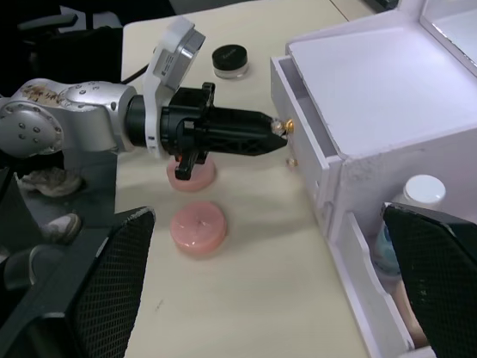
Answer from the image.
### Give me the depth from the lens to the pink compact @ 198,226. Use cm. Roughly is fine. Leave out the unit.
33

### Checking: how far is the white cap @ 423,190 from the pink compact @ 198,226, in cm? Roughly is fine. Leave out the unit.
20

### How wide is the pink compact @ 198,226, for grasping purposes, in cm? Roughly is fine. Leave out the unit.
5

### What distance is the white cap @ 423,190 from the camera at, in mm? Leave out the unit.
199

